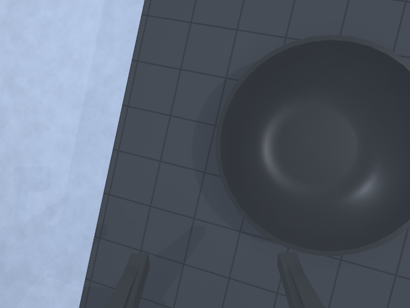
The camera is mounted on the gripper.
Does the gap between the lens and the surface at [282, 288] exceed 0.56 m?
Nope.
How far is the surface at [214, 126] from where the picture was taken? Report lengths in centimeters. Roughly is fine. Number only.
25
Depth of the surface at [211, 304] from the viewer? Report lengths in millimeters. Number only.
251
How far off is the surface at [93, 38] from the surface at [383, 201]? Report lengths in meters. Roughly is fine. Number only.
1.05
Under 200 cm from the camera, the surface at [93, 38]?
Yep.
